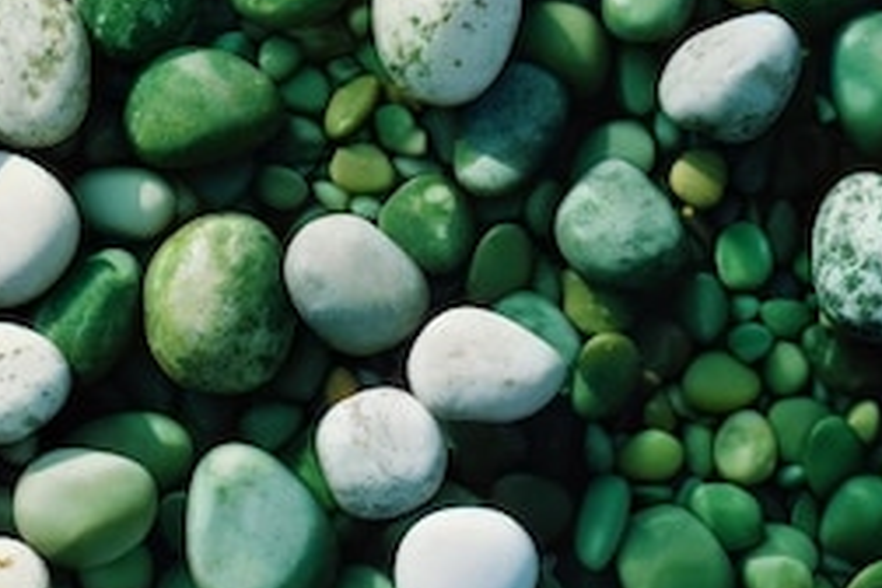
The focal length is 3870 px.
- How far back from the lens is the green pebble near [257, 537]?
- 74.1 cm
- narrower than 4.9 cm, the light green stone near [218, 306]?
- Yes
- I'd like the distance from the camera to the light green stone near [218, 306].
- 74.4 cm
